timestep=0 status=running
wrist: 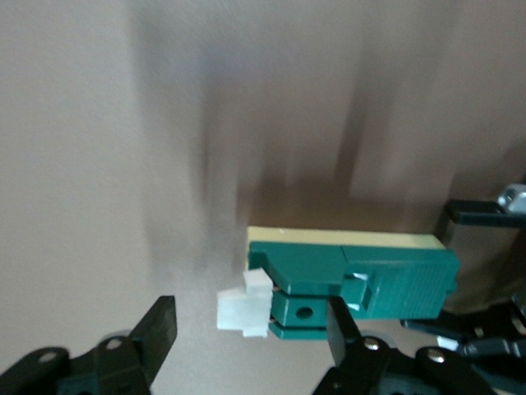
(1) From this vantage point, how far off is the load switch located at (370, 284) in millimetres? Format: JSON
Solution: {"value_mm": 174}
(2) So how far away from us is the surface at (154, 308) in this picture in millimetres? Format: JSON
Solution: {"value_mm": 141}
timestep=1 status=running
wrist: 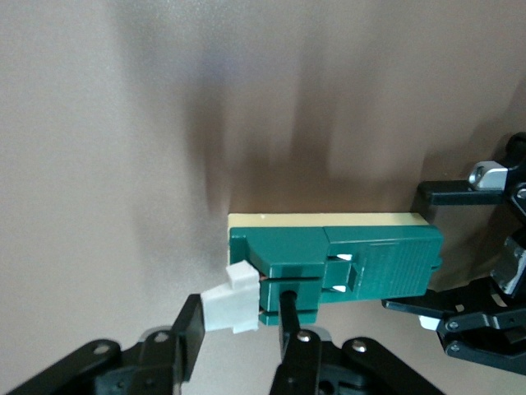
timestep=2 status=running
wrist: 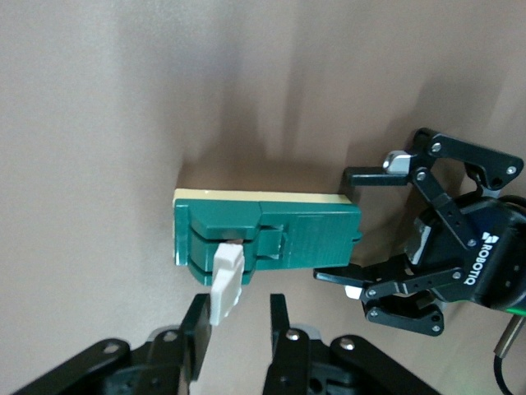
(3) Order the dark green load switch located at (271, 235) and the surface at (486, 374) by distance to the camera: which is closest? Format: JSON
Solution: {"value": "dark green load switch located at (271, 235)"}
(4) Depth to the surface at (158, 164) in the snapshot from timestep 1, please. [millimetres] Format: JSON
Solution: {"value_mm": 168}
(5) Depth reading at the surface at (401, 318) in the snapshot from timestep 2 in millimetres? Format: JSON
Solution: {"value_mm": 234}
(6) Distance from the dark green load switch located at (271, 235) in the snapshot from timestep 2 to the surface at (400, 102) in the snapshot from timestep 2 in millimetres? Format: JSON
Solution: {"value_mm": 120}
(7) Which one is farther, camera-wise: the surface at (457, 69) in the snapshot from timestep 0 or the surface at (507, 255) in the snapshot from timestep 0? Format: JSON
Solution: {"value": "surface at (507, 255) in the snapshot from timestep 0"}
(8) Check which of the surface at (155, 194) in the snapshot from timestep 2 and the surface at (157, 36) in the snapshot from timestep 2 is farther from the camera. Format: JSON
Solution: {"value": "surface at (155, 194) in the snapshot from timestep 2"}
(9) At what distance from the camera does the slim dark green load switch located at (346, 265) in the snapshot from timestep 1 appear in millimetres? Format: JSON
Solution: {"value_mm": 172}
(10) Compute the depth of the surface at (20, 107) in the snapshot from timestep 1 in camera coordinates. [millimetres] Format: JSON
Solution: {"value_mm": 150}
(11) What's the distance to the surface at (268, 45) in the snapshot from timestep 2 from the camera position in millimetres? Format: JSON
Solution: {"value_mm": 179}
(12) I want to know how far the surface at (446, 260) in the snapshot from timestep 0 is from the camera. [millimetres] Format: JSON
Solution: {"value_mm": 174}
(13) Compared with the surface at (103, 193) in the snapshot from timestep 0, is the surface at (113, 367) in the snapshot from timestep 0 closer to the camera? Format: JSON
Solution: {"value": true}
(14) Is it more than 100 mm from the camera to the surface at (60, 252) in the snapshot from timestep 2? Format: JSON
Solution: {"value": true}
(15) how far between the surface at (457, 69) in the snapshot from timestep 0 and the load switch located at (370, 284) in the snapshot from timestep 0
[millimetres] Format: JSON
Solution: {"value_mm": 119}
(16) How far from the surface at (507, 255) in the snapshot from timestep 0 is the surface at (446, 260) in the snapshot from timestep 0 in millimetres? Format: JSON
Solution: {"value_mm": 70}
